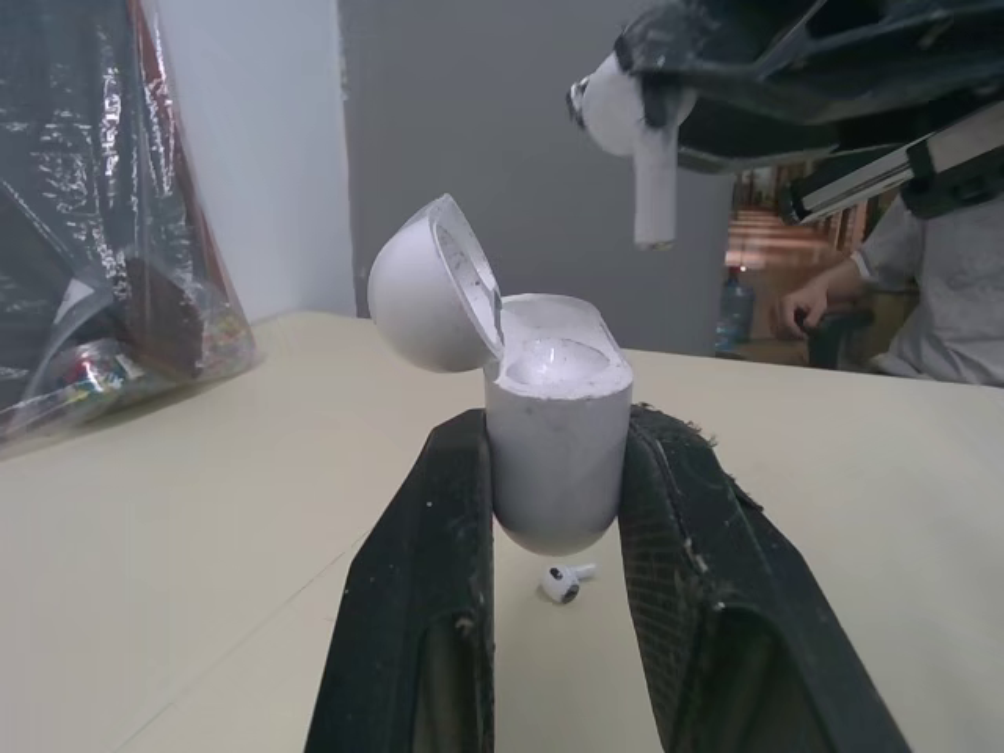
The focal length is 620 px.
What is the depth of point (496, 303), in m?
0.09
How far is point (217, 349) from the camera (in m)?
0.56
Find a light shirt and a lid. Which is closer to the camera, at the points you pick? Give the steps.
Light shirt: at (949, 341), depth ≈ 94.9 cm
Lid: at (433, 297), depth ≈ 7.5 cm
Depths: 7.5 < 94.9
Answer: lid
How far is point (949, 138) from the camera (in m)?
0.11
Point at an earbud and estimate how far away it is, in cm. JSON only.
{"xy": [562, 579], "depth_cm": 24.6}
